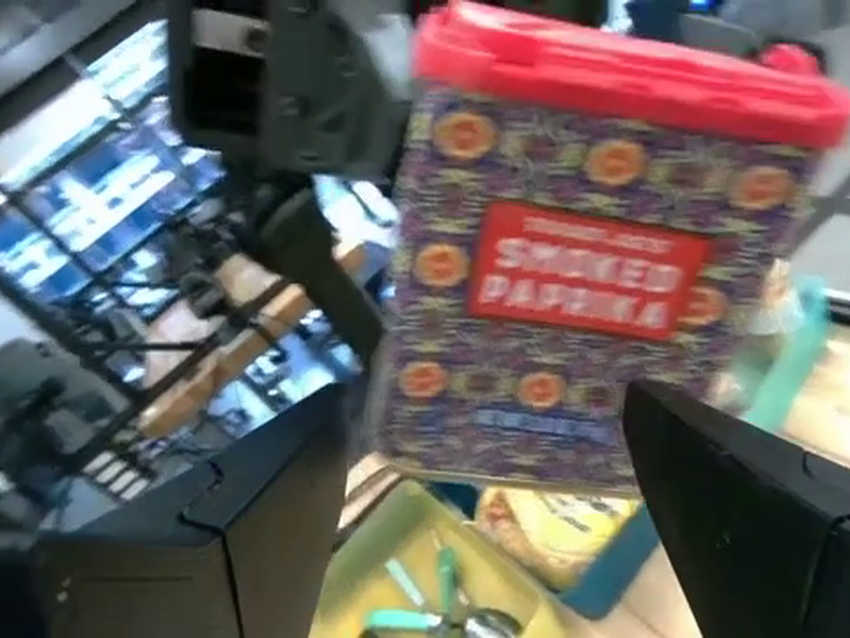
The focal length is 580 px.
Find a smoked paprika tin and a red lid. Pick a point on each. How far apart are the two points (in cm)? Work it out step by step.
Smoked paprika tin: pixel (611, 151), depth ≈ 8.2 cm
Red lid: pixel (496, 52), depth ≈ 7.7 cm
Difference in the image plane ≈ 2.1 cm
Depth difference = 8.2 - 7.7 = 0.5 cm
Straight-line distance = sqrt(difference in the image plane^2 + depth difference^2) = sqrt(2.1^2 + 0.5^2) = 2.2 cm
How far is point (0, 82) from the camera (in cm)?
337.8
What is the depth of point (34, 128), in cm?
348.7
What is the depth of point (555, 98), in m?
0.08
